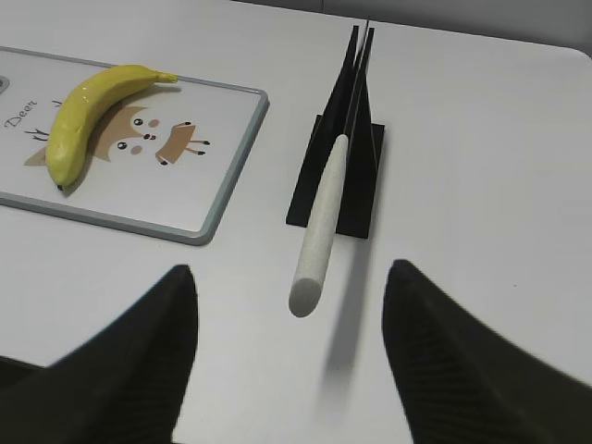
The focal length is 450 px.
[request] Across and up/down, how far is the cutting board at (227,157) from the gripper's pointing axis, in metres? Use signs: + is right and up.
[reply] -0.06, -0.07
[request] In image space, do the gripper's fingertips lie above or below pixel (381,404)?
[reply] above
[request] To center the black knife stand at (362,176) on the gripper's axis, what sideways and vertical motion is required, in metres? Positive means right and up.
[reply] 0.07, -0.09
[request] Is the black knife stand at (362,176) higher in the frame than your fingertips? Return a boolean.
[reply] true
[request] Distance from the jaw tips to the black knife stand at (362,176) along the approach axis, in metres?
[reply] 0.32
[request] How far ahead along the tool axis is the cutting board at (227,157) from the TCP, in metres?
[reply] 0.34
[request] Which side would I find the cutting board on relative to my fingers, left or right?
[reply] left
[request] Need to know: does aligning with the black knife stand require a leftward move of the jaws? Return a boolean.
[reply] false
